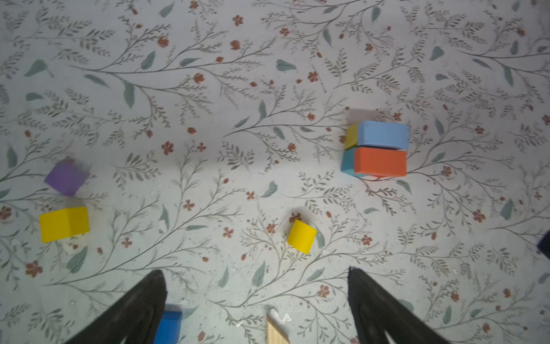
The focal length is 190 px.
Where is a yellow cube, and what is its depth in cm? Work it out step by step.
Position in the image: (64, 224)
Opposite edges: (60, 210), (67, 237)
Size in pixels = sqrt((67 - 60)**2 + (237 - 210)**2) = 28 px
Physical size ~ 3.0 cm
Distance = focal length * physical size / size in pixels = 190 * 3.0 / 28 = 20.4 cm
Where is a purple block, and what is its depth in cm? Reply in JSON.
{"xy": [66, 178], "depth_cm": 23.8}
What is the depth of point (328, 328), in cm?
25.1
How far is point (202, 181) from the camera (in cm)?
26.4
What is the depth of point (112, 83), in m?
0.272
